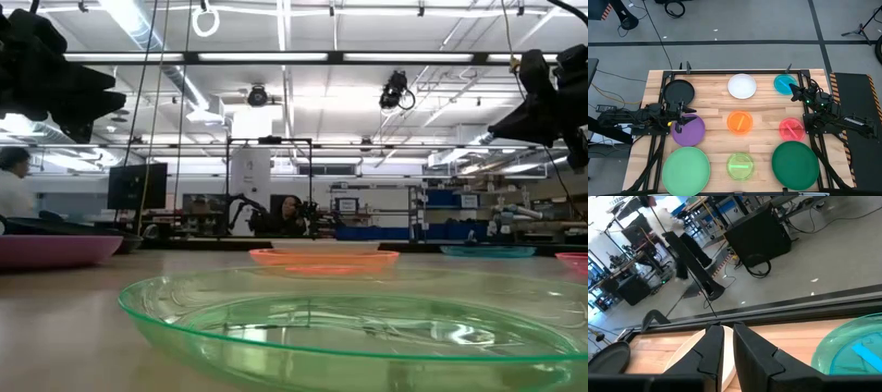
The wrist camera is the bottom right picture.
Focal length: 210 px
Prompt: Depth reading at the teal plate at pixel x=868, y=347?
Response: around 0.250m

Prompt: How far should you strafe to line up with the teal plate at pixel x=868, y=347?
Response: right 0.178m

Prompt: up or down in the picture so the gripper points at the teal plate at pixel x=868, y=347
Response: down

